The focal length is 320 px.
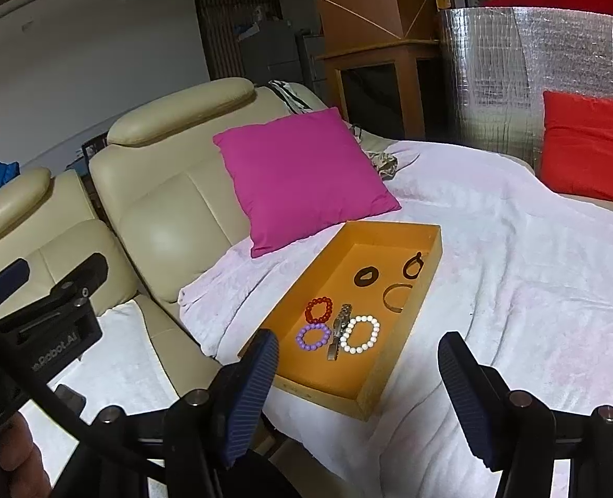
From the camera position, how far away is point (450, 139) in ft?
3.992

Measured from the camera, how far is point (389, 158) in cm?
86.7

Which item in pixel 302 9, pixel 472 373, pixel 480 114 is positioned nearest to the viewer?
pixel 472 373

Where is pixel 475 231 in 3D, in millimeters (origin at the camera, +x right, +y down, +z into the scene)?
(366, -39, 628)

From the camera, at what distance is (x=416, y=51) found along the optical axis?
0.969 m

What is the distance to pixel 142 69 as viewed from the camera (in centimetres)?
338.3

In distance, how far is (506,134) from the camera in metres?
1.025

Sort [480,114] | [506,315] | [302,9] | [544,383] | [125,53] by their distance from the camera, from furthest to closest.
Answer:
[302,9], [125,53], [480,114], [506,315], [544,383]

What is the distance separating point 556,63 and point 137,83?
14.473 ft

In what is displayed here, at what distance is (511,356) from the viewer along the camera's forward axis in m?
0.351

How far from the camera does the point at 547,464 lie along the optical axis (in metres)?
0.043

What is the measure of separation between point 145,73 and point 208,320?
13.849ft

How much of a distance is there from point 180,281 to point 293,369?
447 mm

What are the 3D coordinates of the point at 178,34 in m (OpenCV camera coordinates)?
(-1.920, -2.960, 3.504)

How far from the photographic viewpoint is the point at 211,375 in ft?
1.757

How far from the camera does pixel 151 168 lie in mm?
846

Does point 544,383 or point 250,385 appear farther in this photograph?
point 544,383

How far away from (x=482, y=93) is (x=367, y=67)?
46.4cm

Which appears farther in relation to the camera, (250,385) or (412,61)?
(412,61)

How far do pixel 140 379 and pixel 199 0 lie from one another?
5.025 meters

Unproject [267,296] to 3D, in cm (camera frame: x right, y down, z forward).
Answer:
(-7.9, 9.4, 63.9)

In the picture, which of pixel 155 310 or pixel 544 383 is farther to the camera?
pixel 155 310

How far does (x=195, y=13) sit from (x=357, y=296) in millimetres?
4897
